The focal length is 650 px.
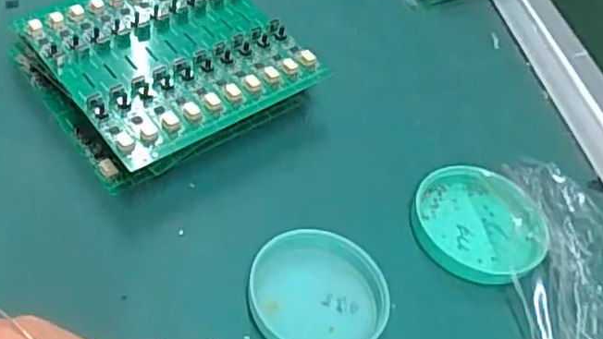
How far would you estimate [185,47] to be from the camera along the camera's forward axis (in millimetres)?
375

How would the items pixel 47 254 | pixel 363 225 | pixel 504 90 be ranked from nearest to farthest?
pixel 47 254 < pixel 363 225 < pixel 504 90

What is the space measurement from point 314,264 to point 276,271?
2.1 cm

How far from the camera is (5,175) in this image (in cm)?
34.0

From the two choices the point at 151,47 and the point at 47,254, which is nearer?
the point at 47,254

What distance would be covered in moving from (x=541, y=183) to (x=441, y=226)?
72 mm

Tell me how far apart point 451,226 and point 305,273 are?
0.295 ft

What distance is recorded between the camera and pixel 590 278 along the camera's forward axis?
1.215 ft

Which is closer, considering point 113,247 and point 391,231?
point 113,247

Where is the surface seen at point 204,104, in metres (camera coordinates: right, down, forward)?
(-0.053, -0.036, 0.350)

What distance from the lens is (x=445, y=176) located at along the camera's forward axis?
386mm

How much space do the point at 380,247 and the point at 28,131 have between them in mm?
208

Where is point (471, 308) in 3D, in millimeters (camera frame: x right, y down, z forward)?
(80, 67, 343)

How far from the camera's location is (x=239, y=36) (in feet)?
1.270

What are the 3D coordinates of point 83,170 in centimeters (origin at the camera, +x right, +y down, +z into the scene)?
(-12.1, 0.1, 34.6)

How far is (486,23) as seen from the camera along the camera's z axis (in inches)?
19.70

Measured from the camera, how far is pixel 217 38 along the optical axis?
0.386 meters

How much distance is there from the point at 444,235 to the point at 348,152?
0.233ft

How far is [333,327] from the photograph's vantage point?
1.051 feet

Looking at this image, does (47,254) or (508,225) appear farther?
(508,225)

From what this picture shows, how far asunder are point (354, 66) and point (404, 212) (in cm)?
12.4

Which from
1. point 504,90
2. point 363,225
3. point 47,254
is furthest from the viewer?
point 504,90

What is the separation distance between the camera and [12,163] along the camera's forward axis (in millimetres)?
345
